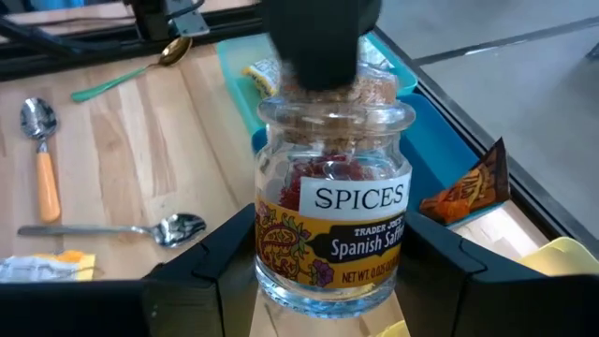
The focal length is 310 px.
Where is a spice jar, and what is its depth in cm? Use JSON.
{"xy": [333, 168], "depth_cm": 7.1}
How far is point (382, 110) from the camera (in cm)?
7.1
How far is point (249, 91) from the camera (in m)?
0.485
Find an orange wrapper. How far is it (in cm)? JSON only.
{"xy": [481, 190], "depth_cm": 30.8}
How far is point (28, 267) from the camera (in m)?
0.278
